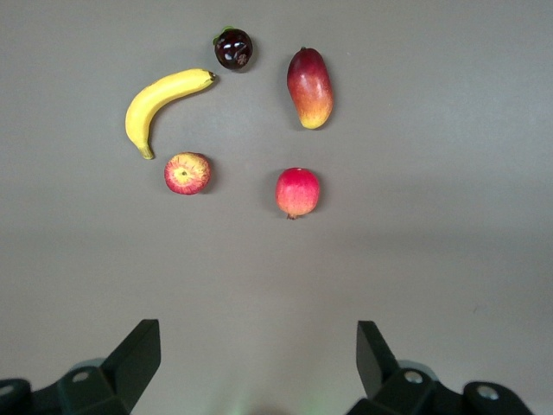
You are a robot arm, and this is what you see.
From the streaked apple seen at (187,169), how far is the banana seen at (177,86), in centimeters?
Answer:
~13.7 cm
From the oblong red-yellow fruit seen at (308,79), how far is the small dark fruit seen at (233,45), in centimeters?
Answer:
~12.9 cm
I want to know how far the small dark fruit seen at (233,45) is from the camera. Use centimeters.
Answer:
~51.7 cm
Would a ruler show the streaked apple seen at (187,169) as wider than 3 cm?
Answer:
yes
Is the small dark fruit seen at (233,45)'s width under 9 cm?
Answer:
yes
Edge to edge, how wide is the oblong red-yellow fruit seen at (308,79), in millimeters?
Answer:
~62 mm
